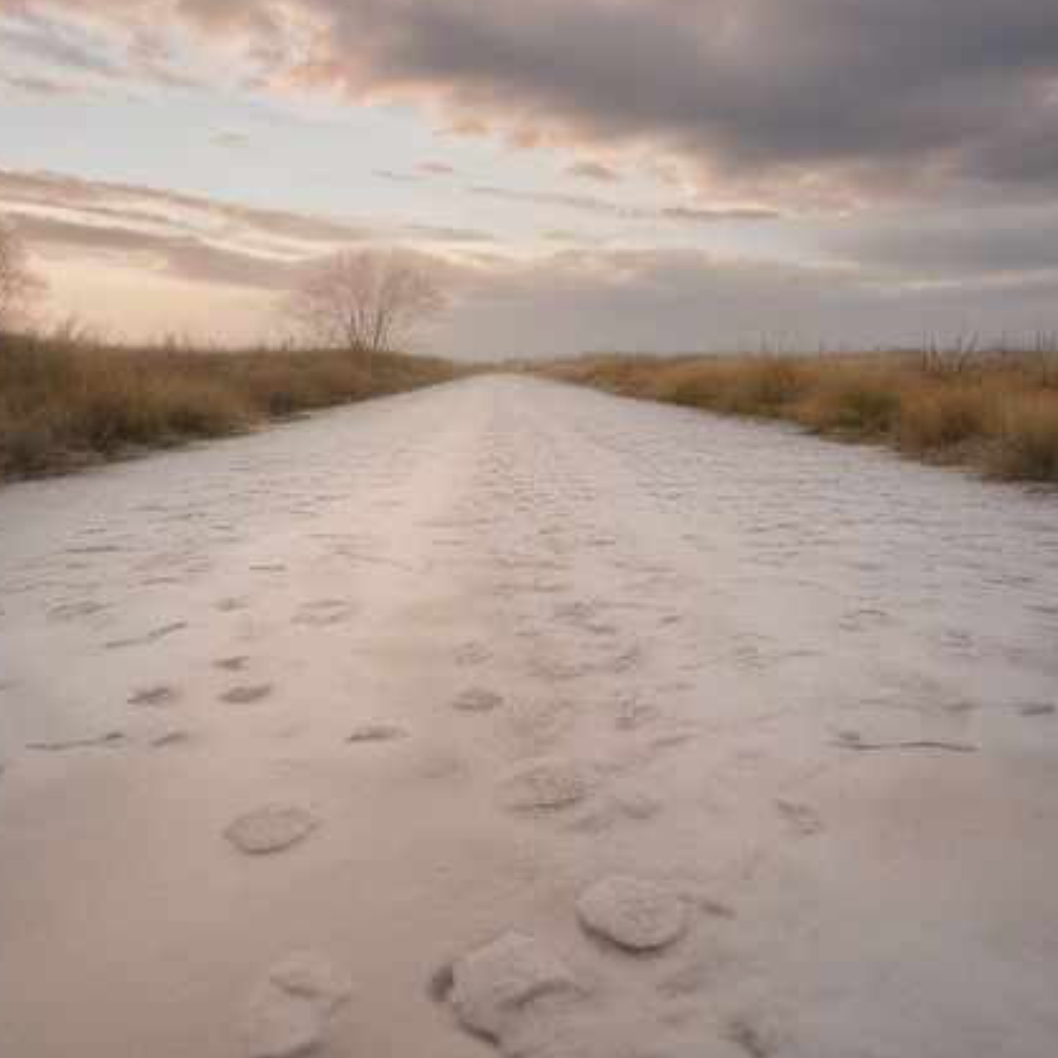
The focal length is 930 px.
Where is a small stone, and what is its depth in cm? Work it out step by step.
Pixel: (504, 982)
Opposite edges: (453, 1008), (558, 957)
Size in the image = sqrt((558 - 453)^2 + (1008 - 957)^2) = 117 px
True size ≈ 12.0 cm
Distance = focal length * true size / size in the image = 930 * 12.0 / 117 = 95.4 cm
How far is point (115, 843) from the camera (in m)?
1.21
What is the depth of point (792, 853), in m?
1.15
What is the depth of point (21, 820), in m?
1.27
